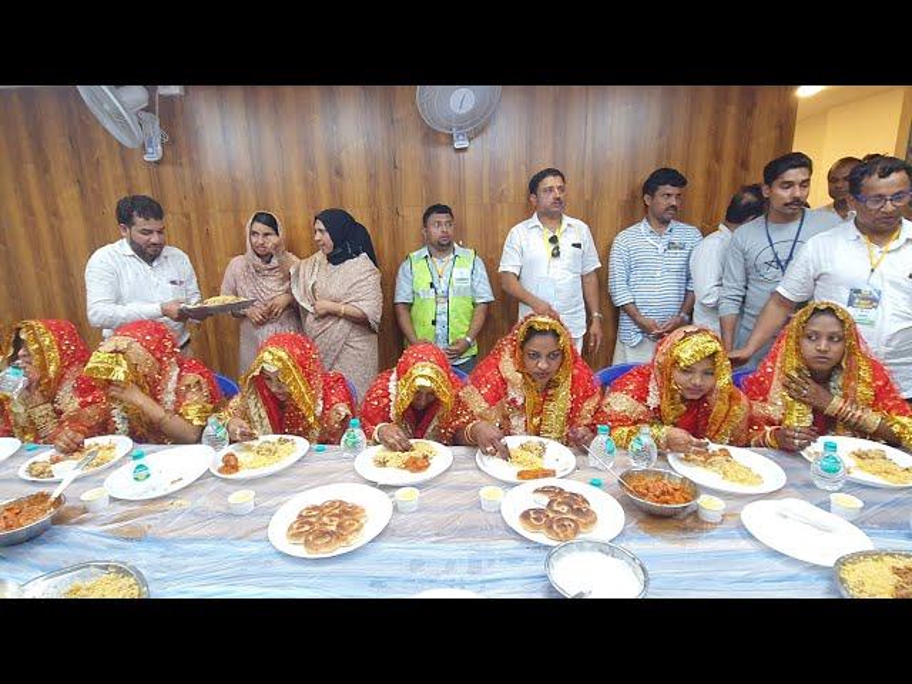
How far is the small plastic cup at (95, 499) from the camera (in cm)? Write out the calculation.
Endpoints: (79, 499), (110, 499)
Physical size ≈ 11.0 cm
Size in pixels = 110 - 79 = 31 px
Focal length ≈ 480 px
Distance = focal length × physical size / size in pixels = 480 × 11.0 / 31 = 170.3 cm
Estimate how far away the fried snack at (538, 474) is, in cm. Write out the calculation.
Endpoints: (516, 475), (555, 471)
Physical size ≈ 15.3 cm
Size in pixels = √((555 - 516)² + (475 - 471)²) = 39 px
Distance = focal length × physical size / size in pixels = 480 × 15.3 / 39 = 188.3 cm
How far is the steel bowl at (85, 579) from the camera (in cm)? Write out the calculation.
Endpoints: (22, 586), (148, 585)
Physical size ≈ 35.6 cm
Size in pixels = √((148 - 22)² + (586 - 585)²) = 126 px
Distance = focal length × physical size / size in pixels = 480 × 35.6 / 126 = 135.6 cm
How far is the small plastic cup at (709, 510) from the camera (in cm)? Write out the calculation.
Endpoints: (711, 495), (711, 523)
Physical size ≈ 9.4 cm
Size in pixels = 523 - 495 = 28 px
Distance = focal length × physical size / size in pixels = 480 × 9.4 / 28 = 161.1 cm
